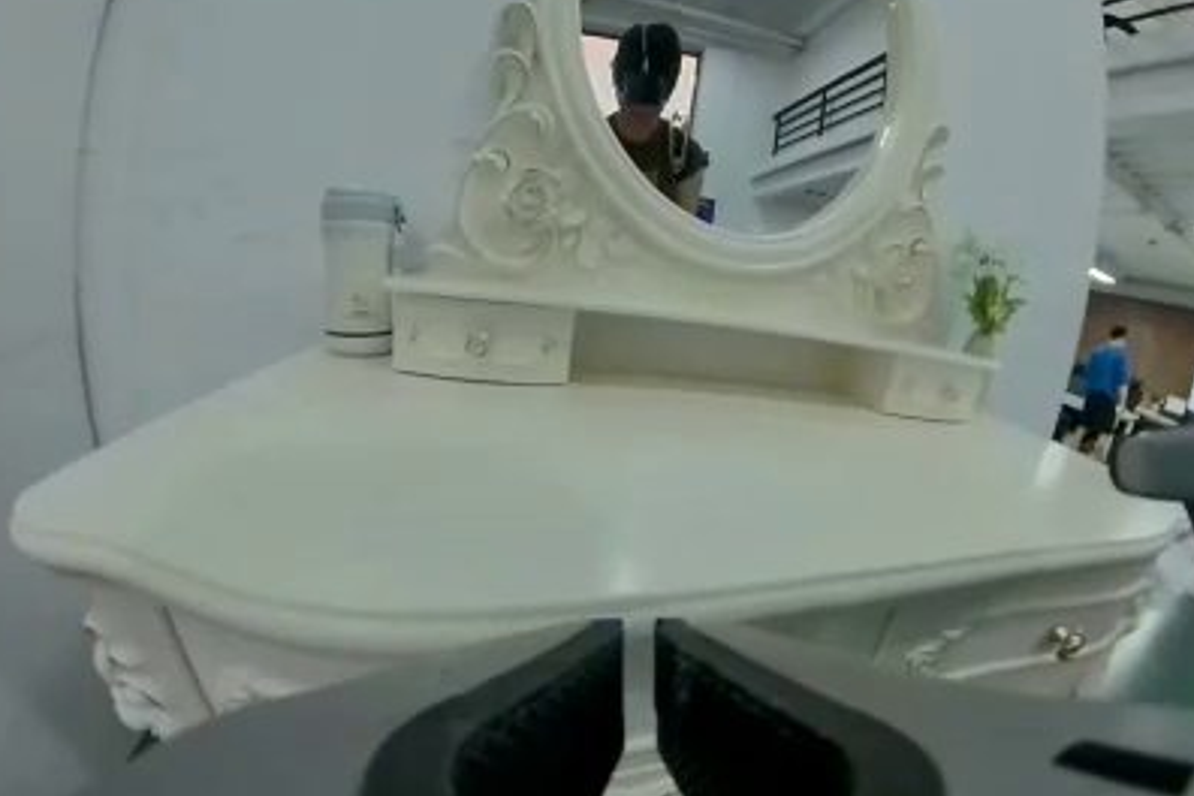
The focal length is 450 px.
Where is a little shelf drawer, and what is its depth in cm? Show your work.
Location: (441, 339)
Edge pixels: (396, 332), (571, 349)
Apparent span = sqrt((571 - 396)^2 + (349 - 332)^2) = 176 px
Real span ≈ 17.0 cm
Depth = focal length * real span / apparent span = 450 * 17.0 / 176 = 43.5 cm
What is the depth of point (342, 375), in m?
0.394
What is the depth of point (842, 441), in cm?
40.6
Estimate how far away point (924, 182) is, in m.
0.563
